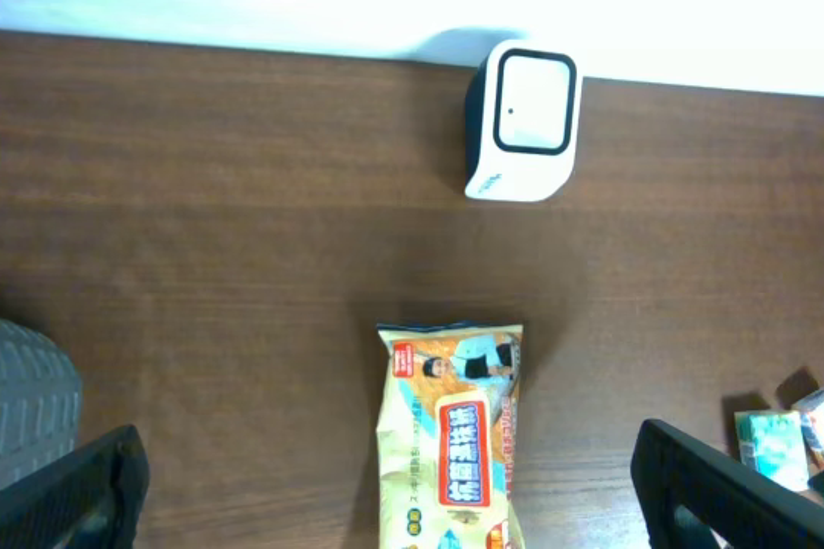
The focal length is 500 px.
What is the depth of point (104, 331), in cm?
40.1
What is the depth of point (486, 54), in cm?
49.0
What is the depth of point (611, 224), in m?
0.512
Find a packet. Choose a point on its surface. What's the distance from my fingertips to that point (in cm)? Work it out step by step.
Where the fingertips would meet: pixel (390, 451), depth ≈ 9.5 cm
Packet: pixel (447, 417), depth ≈ 41.5 cm
Forward = object depth − fingertip depth = 41.5 − 9.5 = 32.0 cm
Right of the fingertips ≈ 4.5 cm
Down from the fingertips ≈ 8.4 cm
Total distance = √(forward² + right² + down²) = √(32.0² + 4.5² + 8.4²) = 33.4 cm
